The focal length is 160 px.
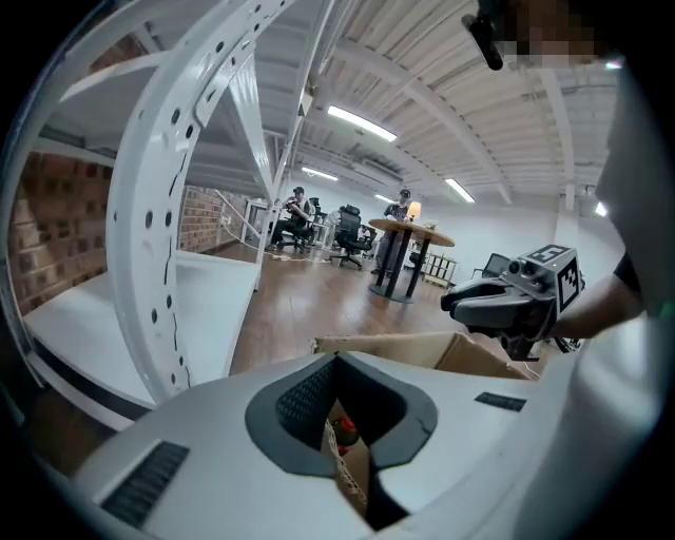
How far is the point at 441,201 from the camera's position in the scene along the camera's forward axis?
450.2cm

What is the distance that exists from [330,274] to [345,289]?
470 mm

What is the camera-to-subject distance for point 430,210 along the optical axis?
479.7 cm

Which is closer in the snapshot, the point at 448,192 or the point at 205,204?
the point at 205,204

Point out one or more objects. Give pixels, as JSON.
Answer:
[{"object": "round high table", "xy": [411, 235]}]

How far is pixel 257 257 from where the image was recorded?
36.15 inches

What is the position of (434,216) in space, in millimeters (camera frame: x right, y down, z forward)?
(3197, -1711, 4689)

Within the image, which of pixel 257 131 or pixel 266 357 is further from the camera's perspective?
pixel 266 357

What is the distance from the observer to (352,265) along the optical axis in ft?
10.110

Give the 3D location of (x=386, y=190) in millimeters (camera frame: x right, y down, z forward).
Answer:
(1569, -2504, 4703)

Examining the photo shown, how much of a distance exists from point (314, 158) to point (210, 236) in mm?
4149

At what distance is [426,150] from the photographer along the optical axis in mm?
2763

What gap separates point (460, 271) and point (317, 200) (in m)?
4.224

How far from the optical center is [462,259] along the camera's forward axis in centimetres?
384.6

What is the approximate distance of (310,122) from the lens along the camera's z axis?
8.366 ft

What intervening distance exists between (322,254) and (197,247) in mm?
2453

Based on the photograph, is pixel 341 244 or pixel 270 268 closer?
pixel 270 268

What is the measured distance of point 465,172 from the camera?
2.896 m
